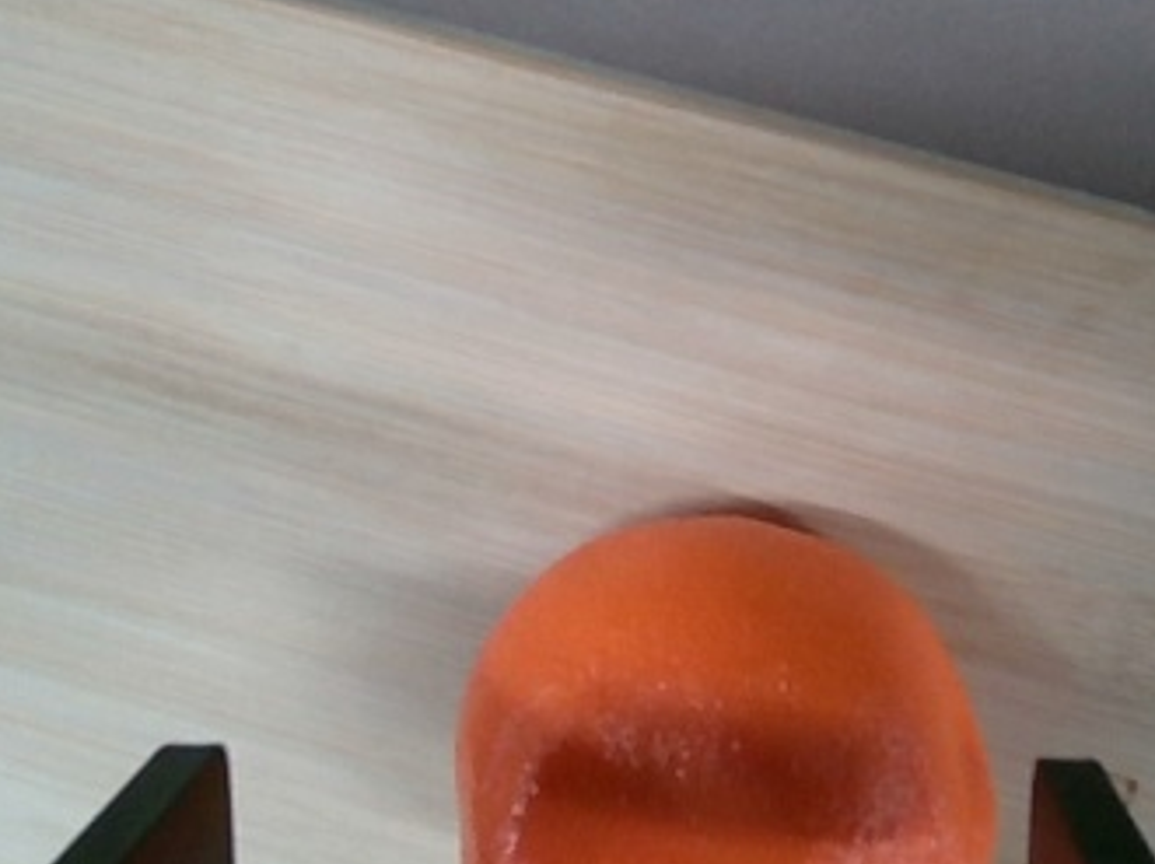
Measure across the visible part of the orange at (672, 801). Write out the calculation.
Physical size ≈ 7.0 cm
Endpoints: (460, 801), (992, 801)
Apparent size = 992 - 460 = 532 px
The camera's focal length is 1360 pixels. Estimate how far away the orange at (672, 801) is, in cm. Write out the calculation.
Depth = focal length * physical size / apparent size = 1360 * 7.0 / 532 = 17.9 cm
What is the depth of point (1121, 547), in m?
0.204
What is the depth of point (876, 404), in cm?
20.3
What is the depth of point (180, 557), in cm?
22.5
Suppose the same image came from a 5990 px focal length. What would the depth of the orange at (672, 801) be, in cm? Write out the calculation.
Depth = focal length * physical size / apparent size = 5990 * 7.0 / 532 = 78.8 cm
